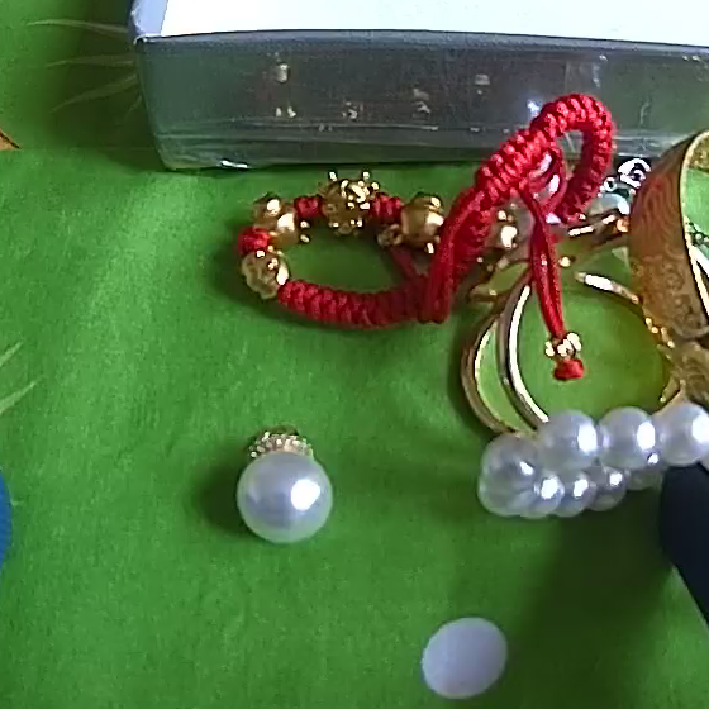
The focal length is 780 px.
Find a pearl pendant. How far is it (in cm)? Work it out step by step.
Position in the image: (284, 491)
Edge pixels: (267, 542), (304, 438)
Size in the image = √((304 - 267)² + (542 - 438)²) = 110 px
Actual size ≈ 1.6 cm
Distance = focal length · actual size / size in the image = 780 · 1.6 / 110 = 11.3 cm
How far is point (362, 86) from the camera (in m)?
0.133
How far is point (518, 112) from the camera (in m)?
0.139
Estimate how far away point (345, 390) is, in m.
0.125
